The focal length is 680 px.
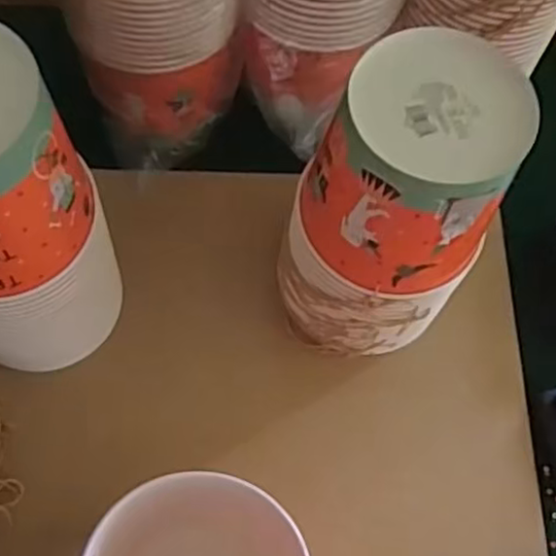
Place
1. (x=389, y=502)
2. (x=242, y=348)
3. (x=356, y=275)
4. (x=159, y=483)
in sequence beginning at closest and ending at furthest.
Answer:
(x=159, y=483)
(x=356, y=275)
(x=389, y=502)
(x=242, y=348)

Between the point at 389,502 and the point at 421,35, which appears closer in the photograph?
the point at 421,35

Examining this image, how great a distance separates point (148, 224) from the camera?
75.0 centimetres

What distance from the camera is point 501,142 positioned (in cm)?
49.4

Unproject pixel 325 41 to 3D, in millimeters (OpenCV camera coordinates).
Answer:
(43, -222, 695)

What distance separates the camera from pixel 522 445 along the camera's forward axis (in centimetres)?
64.7

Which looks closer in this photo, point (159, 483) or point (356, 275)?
point (159, 483)

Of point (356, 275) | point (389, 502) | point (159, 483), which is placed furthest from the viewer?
point (389, 502)

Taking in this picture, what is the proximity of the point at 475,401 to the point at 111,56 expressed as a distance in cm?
46.5

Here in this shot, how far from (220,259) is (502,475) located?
0.385m

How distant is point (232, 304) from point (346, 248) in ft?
0.972

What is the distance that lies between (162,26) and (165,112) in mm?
121

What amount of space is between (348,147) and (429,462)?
316 millimetres

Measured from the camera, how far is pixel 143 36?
2.044ft

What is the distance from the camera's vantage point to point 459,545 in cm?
60.9

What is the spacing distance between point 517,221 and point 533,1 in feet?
0.679

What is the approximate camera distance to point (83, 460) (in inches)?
26.59

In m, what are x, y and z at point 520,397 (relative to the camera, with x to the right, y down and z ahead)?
(0.231, 0.116, 0.664)

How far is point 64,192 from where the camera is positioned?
1.596ft

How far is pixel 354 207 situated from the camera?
1.693 ft

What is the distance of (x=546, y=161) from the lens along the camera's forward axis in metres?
0.800

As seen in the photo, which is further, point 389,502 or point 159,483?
point 389,502

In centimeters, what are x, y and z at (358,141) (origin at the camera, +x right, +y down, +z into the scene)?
(5.2, -8.9, 48.0)
